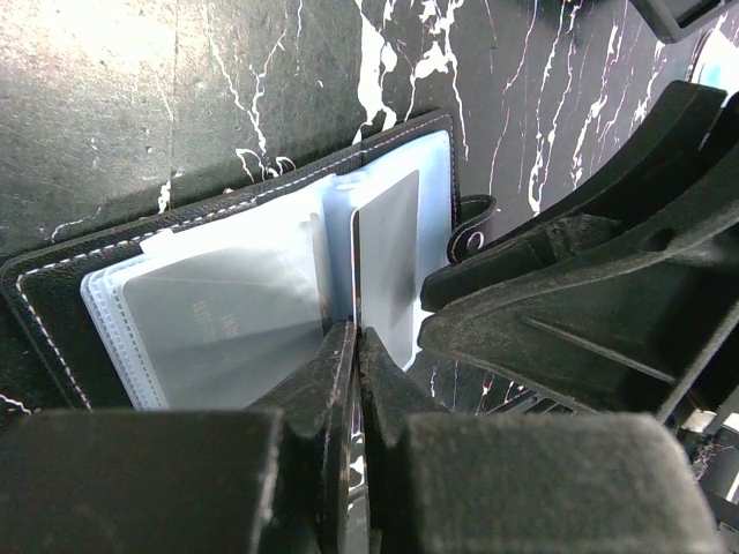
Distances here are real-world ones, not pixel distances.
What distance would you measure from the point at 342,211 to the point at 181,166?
0.154ft

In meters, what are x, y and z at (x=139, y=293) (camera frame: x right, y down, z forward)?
(-0.054, 0.003, 0.110)

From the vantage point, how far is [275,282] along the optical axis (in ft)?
0.44

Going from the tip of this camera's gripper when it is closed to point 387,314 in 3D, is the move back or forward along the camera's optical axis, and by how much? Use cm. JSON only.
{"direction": "forward", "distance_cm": 2.2}

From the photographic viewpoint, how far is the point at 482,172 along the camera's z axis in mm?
212

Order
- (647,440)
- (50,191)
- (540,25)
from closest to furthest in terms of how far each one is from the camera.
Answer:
(647,440) → (50,191) → (540,25)

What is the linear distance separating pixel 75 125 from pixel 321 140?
2.70 inches

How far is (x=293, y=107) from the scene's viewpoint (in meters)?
0.13

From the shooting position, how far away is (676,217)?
4.86 inches

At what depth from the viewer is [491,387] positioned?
0.950 ft

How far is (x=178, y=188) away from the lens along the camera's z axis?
117 millimetres

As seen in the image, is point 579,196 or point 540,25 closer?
point 579,196

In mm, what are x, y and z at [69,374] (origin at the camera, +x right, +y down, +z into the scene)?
(-72, 23, 110)

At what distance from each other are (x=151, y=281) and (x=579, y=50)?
248 mm

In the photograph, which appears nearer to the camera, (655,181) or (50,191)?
(50,191)

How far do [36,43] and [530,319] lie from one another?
0.15 m

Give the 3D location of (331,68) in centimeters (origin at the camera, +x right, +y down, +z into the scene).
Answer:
(-0.9, -6.5, 13.9)

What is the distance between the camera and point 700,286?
0.13m

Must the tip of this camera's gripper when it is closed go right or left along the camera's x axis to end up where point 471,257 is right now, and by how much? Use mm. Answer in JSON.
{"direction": "right", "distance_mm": 46}

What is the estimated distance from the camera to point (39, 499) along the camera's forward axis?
3.0 centimetres

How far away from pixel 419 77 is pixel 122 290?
125 millimetres

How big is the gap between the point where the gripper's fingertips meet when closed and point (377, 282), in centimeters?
2.2

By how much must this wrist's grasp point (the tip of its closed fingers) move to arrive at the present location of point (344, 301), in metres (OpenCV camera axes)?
(-0.004, -0.012, 0.003)

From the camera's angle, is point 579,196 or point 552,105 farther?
point 552,105

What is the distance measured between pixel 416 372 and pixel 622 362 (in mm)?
102

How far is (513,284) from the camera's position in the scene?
0.15m

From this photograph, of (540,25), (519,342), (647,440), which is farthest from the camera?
(540,25)
